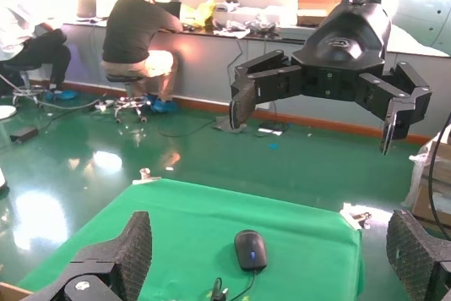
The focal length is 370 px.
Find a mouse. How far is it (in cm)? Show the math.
Position in the image: (250, 248)
Edges: (237, 253), (266, 247)
Size in the image = √((266 - 237)² + (253 - 247)²) = 30 px
True size ≈ 5.9 cm
Depth = focal length × true size / size in the image = 370 × 5.9 / 30 = 72.8 cm
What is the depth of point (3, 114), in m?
3.325
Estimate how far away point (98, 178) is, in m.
2.476
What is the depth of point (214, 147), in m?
2.895
